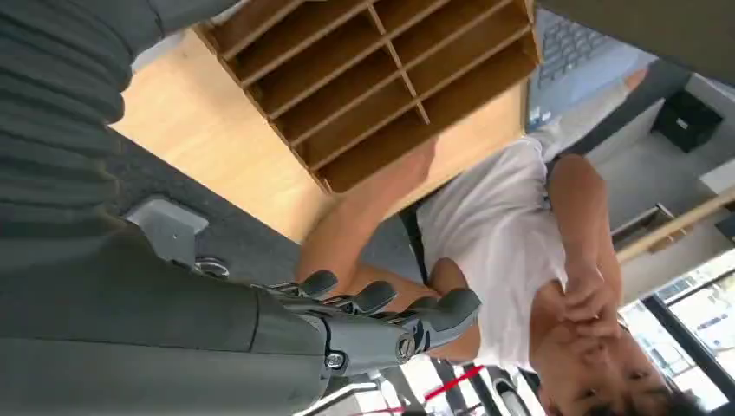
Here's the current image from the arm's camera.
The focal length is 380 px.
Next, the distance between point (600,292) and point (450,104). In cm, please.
42.3 cm
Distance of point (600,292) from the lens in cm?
55.0 cm
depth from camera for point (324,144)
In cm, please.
30.4 cm
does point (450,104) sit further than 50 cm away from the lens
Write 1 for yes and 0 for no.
0
